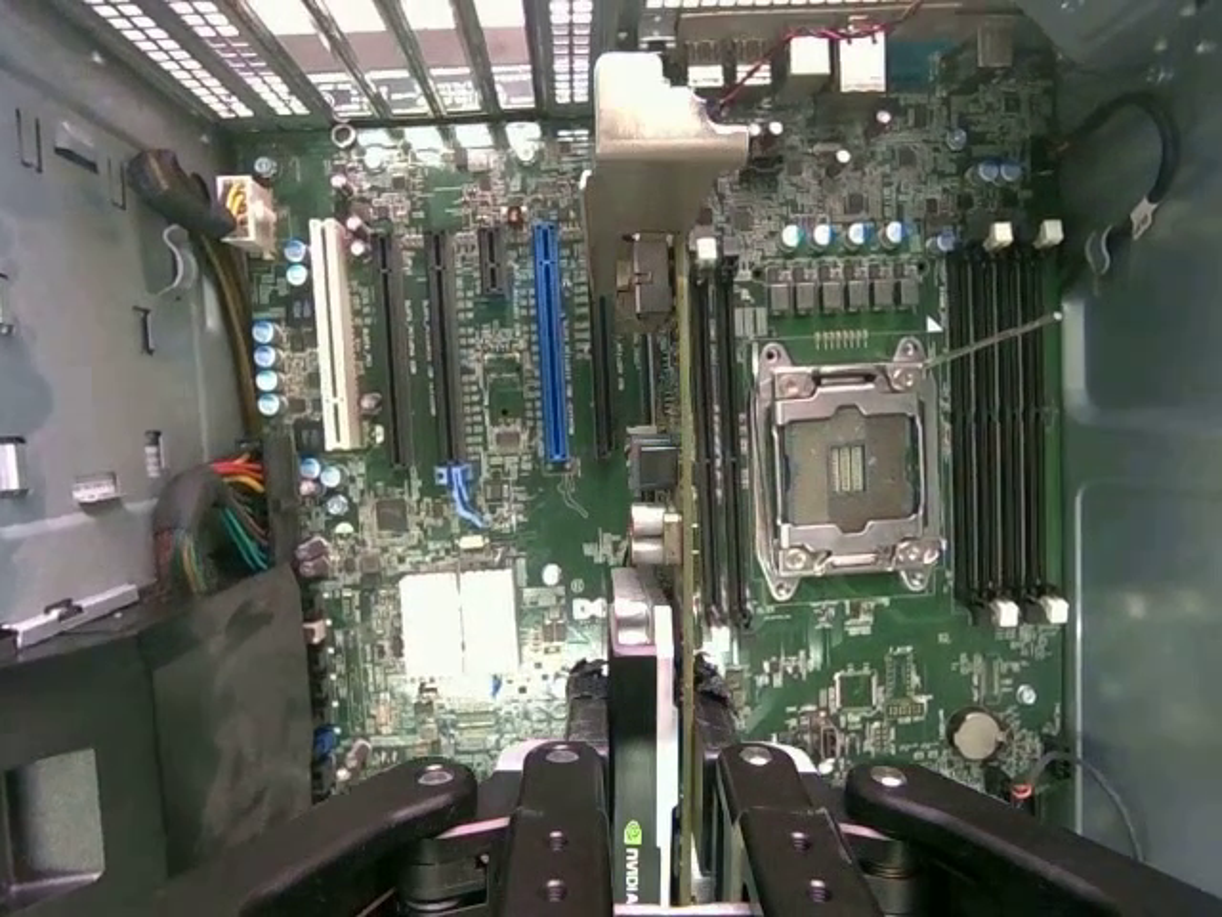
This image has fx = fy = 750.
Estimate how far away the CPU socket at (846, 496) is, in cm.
30.2
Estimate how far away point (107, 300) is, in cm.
21.5
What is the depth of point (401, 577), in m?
0.295
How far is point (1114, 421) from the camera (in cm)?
28.1
